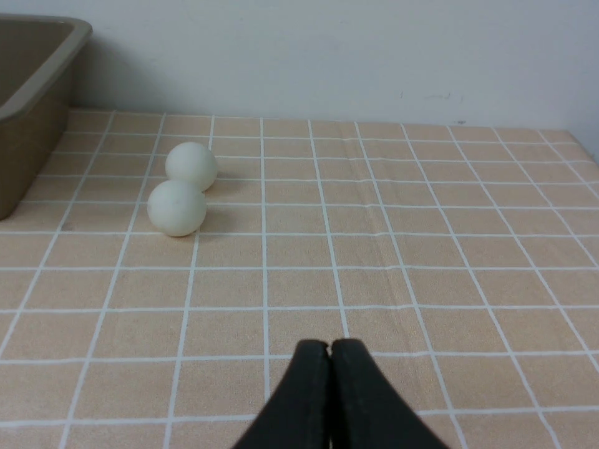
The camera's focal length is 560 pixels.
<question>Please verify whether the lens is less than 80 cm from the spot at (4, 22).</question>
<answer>Yep</answer>
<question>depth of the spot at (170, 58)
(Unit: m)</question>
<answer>Approximately 0.550 m</answer>
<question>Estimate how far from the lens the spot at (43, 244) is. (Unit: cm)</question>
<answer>Approximately 39.0 cm</answer>
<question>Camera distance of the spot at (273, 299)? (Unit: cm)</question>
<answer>Approximately 35.8 cm</answer>
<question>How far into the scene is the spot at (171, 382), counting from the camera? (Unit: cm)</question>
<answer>Approximately 30.1 cm</answer>
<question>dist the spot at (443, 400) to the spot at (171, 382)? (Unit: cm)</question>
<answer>Approximately 14.6 cm</answer>
